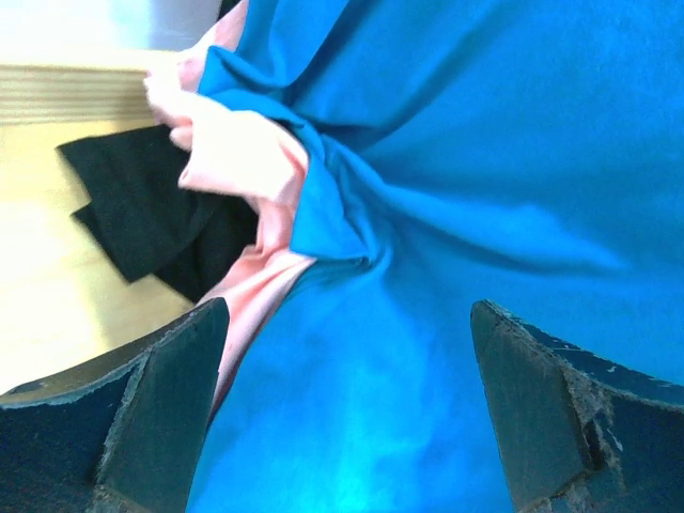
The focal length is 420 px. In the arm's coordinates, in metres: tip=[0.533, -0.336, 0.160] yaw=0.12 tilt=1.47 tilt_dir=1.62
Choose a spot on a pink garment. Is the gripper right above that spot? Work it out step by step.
Pink garment: pixel (246, 155)
Where the gripper would land: (292, 348)
Offset right in the picture ≈ -0.043 m
Offset up in the picture ≈ 0.070 m
Picture right, in the arm's axes = (cos(yaw), sin(yaw)) = (cos(0.12), sin(0.12)) = (0.993, 0.120)
Picture up, in the arm's axes = (-sin(yaw), cos(yaw)) = (-0.120, 0.993)
Move = offset right × picture right + offset up × picture up = -0.043 × (0.993, 0.120) + 0.070 × (-0.120, 0.993) = (-0.051, 0.064) m
Target = tip + move = (0.533, -0.336) + (-0.051, 0.064) = (0.482, -0.272) m
Distance to move = √((-0.051)² + 0.064²) = 0.082 m
Lined up (within 0.02 m)? 0.082 ≥ 0.02, so no
